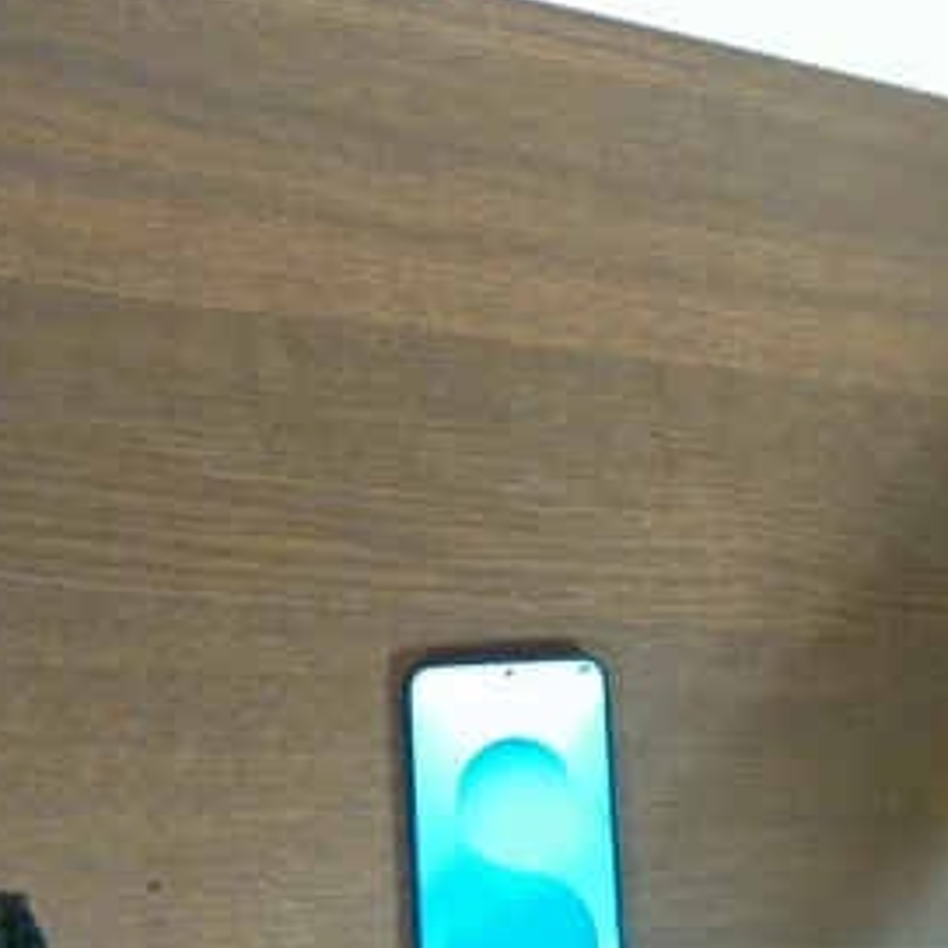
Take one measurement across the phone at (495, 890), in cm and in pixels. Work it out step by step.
Real size: about 7.5 cm
Edge pixels: (413, 895), (619, 885)
Size in pixels = sqrt((619 - 413)^2 + (895 - 885)^2) = 206 px
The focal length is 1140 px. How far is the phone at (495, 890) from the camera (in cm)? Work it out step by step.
Depth = focal length * real size / size in pixels = 1140 * 7.5 / 206 = 41.5 cm
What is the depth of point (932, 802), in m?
0.477
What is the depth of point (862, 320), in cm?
50.1
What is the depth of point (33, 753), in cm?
36.5
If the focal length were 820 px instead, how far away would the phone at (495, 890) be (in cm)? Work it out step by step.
Depth = focal length * real size / size in pixels = 820 * 7.5 / 206 = 29.9 cm
